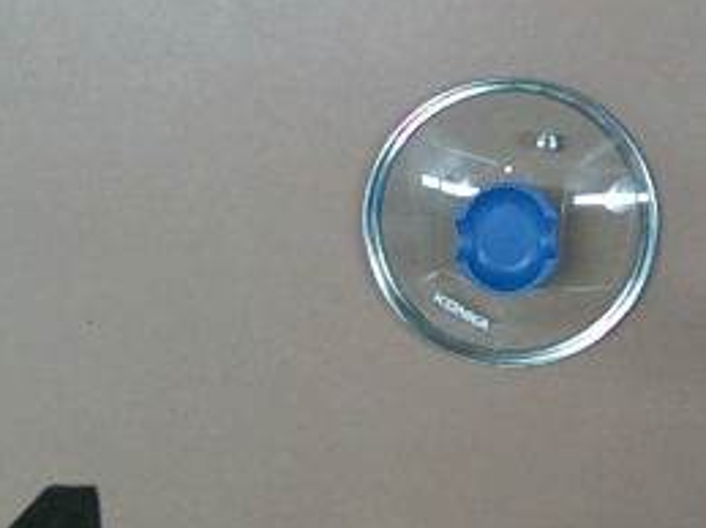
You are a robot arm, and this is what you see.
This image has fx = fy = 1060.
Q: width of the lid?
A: 6.9 inches
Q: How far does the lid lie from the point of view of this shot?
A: 22.4 inches
